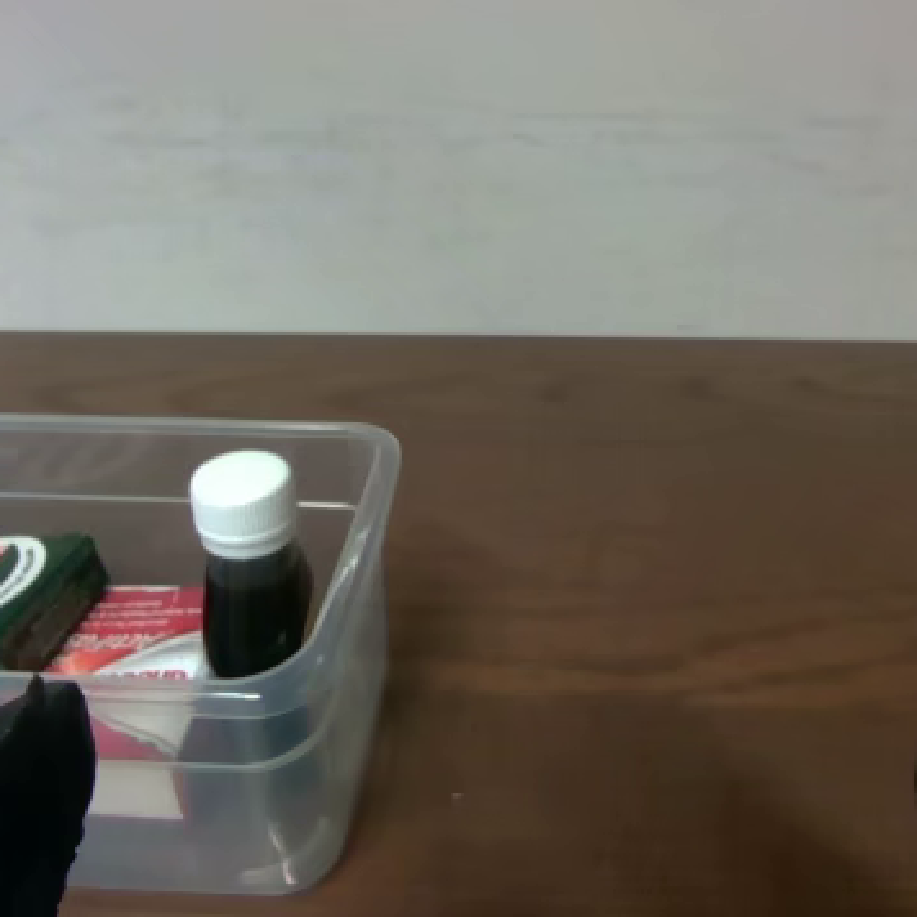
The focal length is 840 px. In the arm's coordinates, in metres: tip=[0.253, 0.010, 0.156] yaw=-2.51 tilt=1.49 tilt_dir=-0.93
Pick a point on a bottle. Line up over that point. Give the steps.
Bottle: pixel (248, 580)
Going straight down, the gripper lands: below the image
Error right in the image ≈ -0.080 m
Error up in the image ≈ 0.126 m
Image right, in the arm's axes = (cos(yaw), sin(yaw)) = (cos(-2.51), sin(-2.51)) = (-0.807, -0.590)
Image up, in the arm's axes = (-sin(yaw), cos(yaw)) = (0.590, -0.807)
Move = error right · image right + error up · image up = -0.080 · (-0.807, -0.590) + 0.126 · (0.590, -0.807) = (0.139, -0.054) m
New position = tip + move = (0.253, 0.010) + (0.139, -0.054) = (0.392, -0.044) m
Length of the move = √(0.139² + (-0.054)²) = 0.149 m
Lined up to begin with (within 0.02 m)? 0.149 ≥ 0.02, so no
